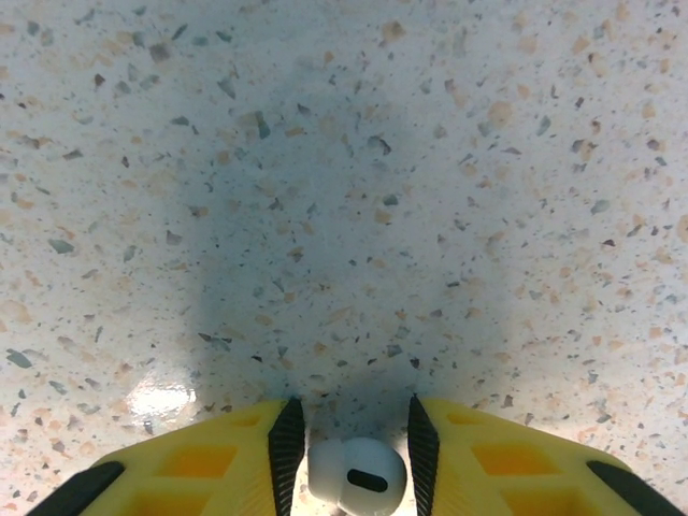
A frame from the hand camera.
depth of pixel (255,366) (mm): 89
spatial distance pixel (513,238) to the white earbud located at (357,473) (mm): 57
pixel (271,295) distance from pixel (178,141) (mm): 34
